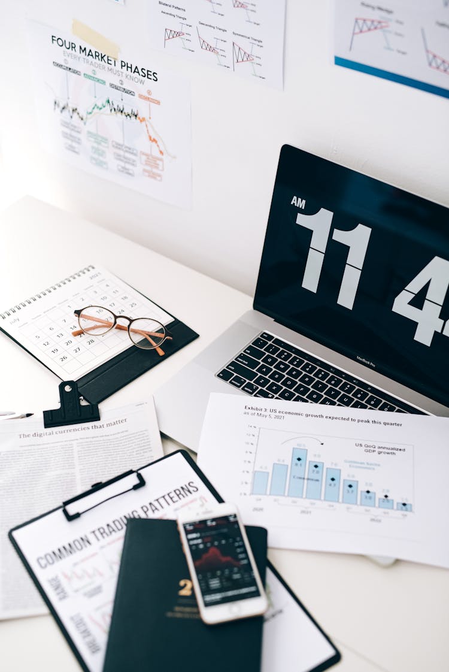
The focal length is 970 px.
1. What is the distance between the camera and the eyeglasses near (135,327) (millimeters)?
1319 mm
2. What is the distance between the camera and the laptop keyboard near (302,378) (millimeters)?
1237 mm
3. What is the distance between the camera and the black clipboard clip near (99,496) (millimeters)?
1106 mm
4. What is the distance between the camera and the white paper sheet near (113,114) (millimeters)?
1382 mm
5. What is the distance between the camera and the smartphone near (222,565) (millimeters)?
1029 mm
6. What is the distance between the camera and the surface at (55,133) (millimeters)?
1484 mm
